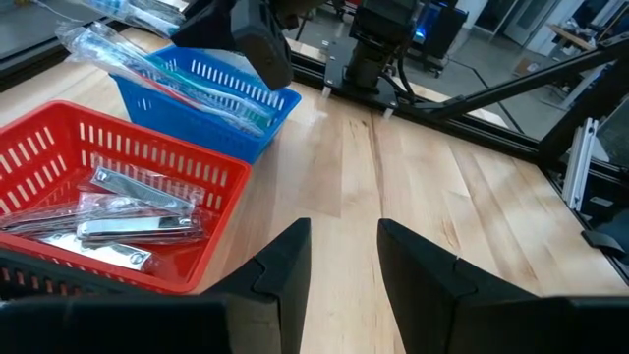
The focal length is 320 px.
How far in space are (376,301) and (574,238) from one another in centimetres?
35.1

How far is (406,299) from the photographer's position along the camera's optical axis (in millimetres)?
81

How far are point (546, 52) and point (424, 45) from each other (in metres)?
1.81

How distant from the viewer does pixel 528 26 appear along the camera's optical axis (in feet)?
13.50

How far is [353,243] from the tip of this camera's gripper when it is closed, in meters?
0.19

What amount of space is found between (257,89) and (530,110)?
4.02 metres

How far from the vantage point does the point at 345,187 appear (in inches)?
13.91

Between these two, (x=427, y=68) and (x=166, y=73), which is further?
(x=427, y=68)

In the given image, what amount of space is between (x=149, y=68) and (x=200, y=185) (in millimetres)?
117

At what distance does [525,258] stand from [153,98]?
0.43 meters

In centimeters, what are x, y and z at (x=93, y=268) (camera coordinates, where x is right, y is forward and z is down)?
(-11.0, 15.5, 4.4)

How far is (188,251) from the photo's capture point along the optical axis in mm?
235

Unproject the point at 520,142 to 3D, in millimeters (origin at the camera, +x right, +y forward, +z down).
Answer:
(371, 576, -69)

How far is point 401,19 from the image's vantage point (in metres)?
0.43

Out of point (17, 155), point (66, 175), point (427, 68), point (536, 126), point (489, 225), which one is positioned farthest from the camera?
point (427, 68)

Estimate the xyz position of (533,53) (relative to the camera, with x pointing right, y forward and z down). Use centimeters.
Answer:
(283.0, 412.5, -165.5)

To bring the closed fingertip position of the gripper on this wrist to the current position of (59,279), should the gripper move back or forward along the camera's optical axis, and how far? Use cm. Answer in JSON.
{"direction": "forward", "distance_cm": 4.4}

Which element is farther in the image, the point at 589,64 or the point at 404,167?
the point at 589,64

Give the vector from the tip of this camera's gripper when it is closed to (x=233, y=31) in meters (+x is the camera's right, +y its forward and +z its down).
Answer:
(-0.060, 0.078, -0.107)

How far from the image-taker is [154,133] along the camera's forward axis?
23.6cm

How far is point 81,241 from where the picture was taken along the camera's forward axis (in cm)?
20.7

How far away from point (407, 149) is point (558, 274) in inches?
9.22

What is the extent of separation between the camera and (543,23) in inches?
157.11

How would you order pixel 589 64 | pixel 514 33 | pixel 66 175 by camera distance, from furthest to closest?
1. pixel 514 33
2. pixel 589 64
3. pixel 66 175

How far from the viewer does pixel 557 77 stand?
47.3 cm

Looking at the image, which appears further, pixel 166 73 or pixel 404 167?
pixel 404 167

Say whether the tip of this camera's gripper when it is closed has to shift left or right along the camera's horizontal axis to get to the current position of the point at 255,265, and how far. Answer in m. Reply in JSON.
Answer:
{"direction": "left", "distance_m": 0.024}
